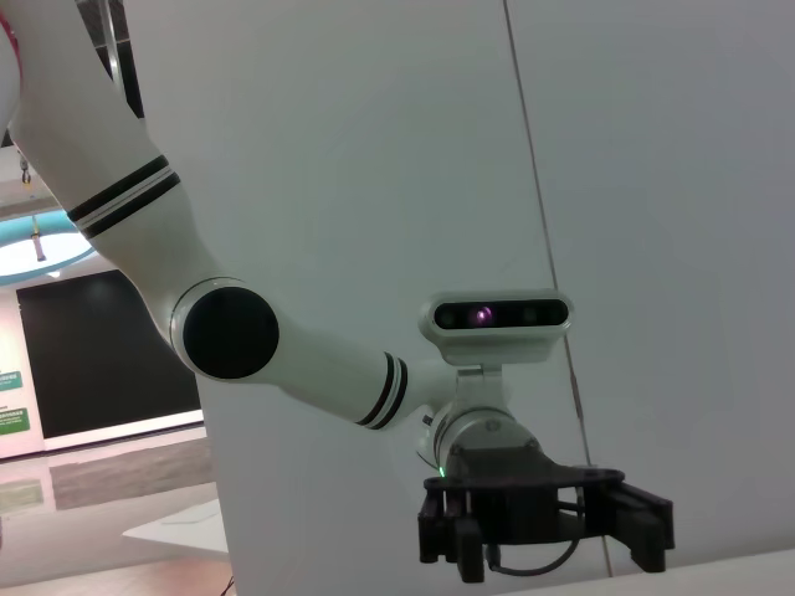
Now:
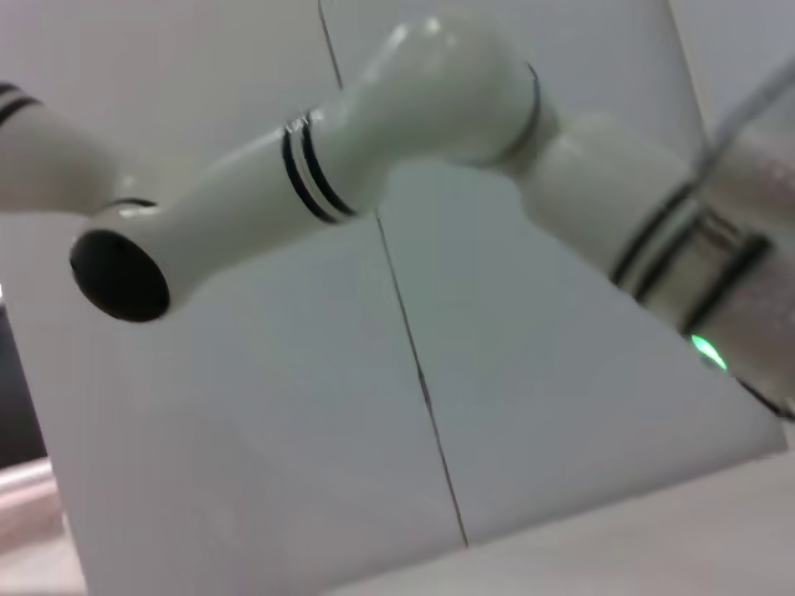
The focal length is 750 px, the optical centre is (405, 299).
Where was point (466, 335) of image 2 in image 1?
[627, 343]
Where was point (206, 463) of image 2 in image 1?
[348, 442]
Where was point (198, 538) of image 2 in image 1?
[334, 513]
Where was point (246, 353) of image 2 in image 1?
[395, 337]
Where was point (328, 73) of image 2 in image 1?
[505, 54]
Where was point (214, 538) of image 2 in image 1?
[349, 515]
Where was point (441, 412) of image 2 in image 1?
[591, 422]
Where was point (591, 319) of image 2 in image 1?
[775, 340]
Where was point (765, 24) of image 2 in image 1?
out of view
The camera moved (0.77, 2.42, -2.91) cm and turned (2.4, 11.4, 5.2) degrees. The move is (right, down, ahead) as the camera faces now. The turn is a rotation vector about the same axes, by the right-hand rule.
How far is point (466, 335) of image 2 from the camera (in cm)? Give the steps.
In image 1: (627, 343)
Lens distortion: small
With the camera's turn undone = (627, 343) rotated by (-2.4, -11.4, -5.2) degrees = (477, 359)
Disparity in y = 359 − 335 = 24 px
Pixels from centre = 359 − 299 = 60 px
Depth = (focal length × move down − pixels from centre × move ahead) / disparity = (750 × 2.42 − 60 × (-2.91)) / 24 = (1815 − (-174.6)) / 24 = 1989.6 / 24 = 82.9 cm
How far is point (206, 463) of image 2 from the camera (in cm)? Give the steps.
In image 1: (348, 442)
Lens distortion: small
With the camera's turn undone = (348, 442) rotated by (-2.4, -11.4, -5.2) degrees = (208, 492)
Disparity in y = 492 − 463 = 29 px
Pixels from centre = 492 − 299 = 193 px
Depth = (focal length × move down − pixels from centre × move ahead) / disparity = (750 × 2.42 − 193 × (-2.91)) / 29 = (1815 − (-561.63)) / 29 = 2376.63 / 29 = 82.0 cm
